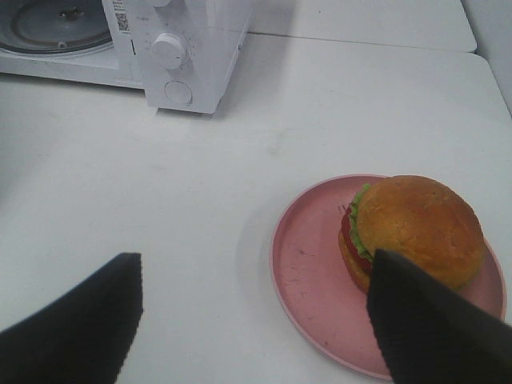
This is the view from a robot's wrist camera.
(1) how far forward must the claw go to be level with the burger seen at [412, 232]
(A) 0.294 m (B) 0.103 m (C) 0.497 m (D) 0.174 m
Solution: (D)
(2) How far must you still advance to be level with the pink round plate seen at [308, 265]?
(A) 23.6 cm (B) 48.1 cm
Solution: (A)
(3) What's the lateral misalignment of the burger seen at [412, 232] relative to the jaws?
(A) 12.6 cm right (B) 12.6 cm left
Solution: (A)
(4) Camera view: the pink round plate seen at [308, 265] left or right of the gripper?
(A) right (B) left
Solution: (A)
